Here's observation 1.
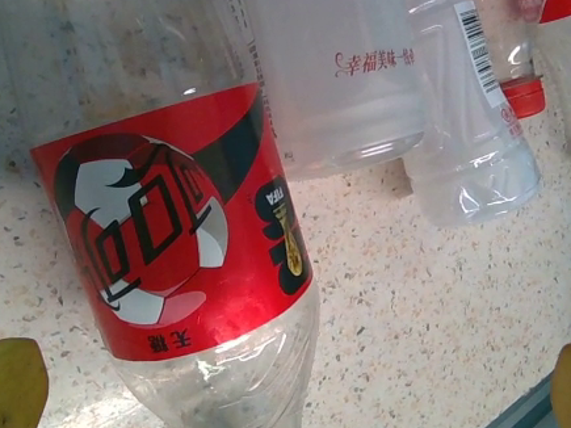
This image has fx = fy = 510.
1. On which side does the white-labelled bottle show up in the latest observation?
Right
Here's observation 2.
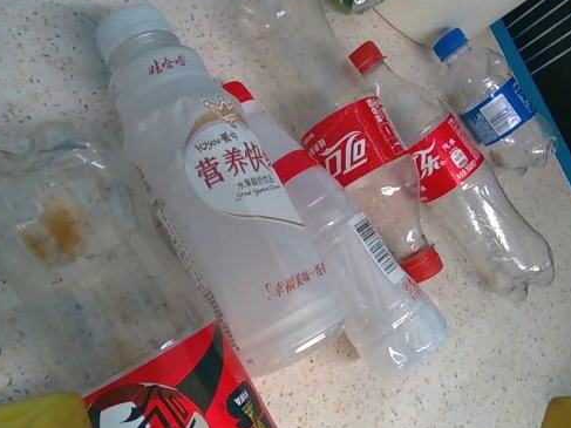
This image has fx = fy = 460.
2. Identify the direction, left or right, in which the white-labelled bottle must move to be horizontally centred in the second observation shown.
Right
